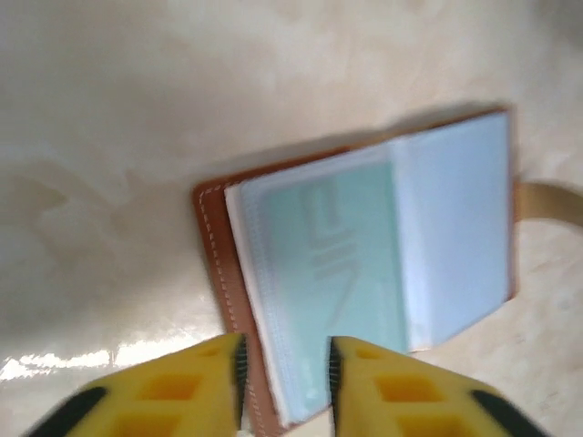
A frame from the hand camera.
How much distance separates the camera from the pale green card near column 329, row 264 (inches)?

5.0 in

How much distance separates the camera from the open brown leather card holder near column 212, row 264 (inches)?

4.5 in

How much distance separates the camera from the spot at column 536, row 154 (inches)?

7.6 in

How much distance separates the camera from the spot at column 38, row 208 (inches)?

3.7 in

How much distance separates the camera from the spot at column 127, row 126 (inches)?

3.9 in

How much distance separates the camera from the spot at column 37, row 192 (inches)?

3.6 in

